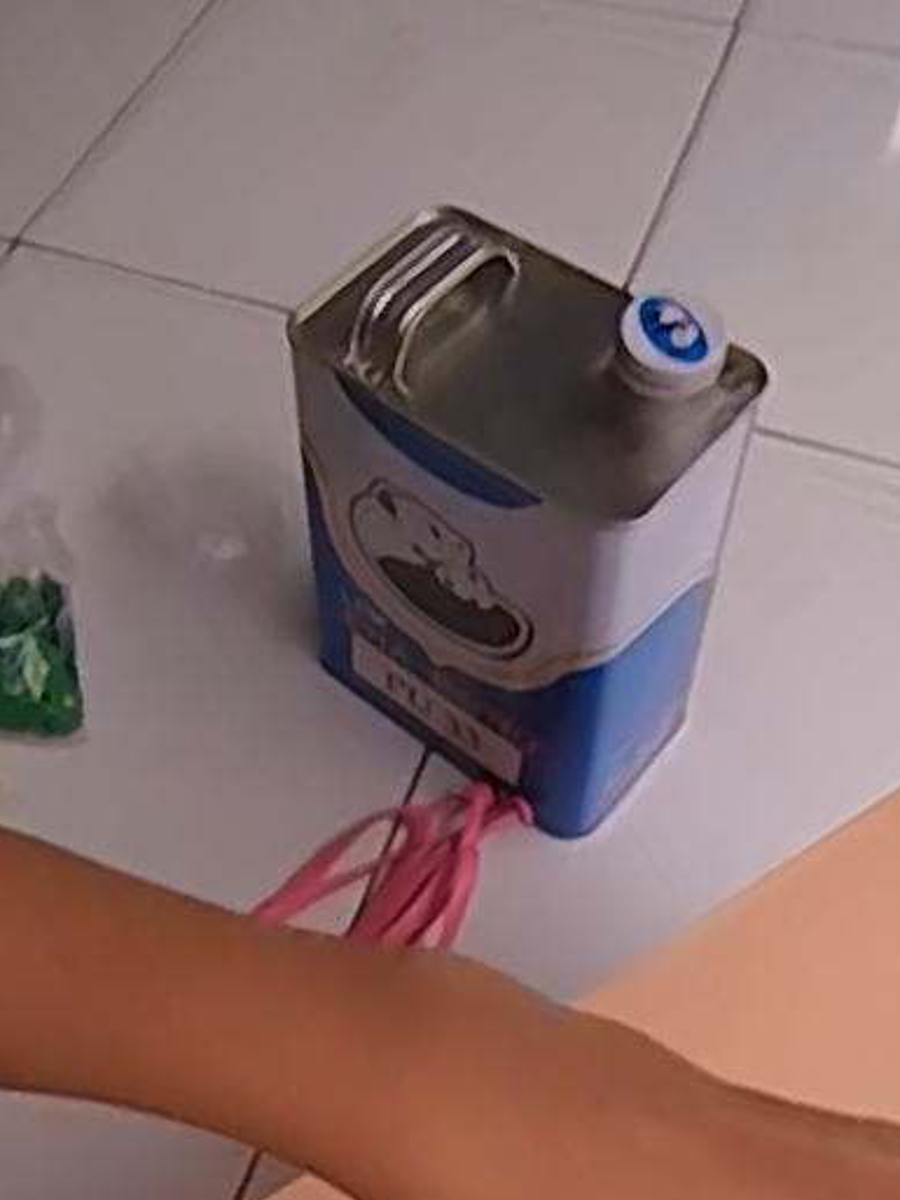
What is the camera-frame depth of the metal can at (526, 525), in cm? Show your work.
Edges: (534, 243), (537, 828)
Actual span parallel to the image plane ≈ 25.6 cm
Span in the image = √((537 − 534)² + (828 − 243)²) = 585 px
Focal length ≈ 1460 px
Distance = focal length × actual span ÷ span in the image = 1460 × 25.6 ÷ 585 = 63.9 cm
